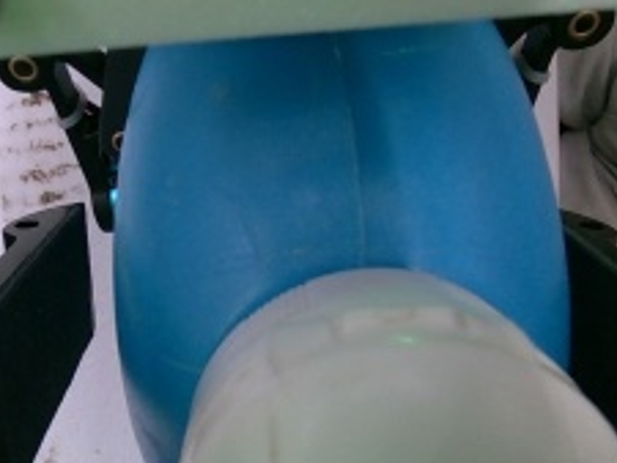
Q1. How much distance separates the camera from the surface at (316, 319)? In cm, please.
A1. approx. 6.2 centimeters

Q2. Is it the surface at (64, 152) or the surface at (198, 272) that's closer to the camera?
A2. the surface at (198, 272)

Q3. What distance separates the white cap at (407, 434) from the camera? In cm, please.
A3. approx. 5.1 centimeters

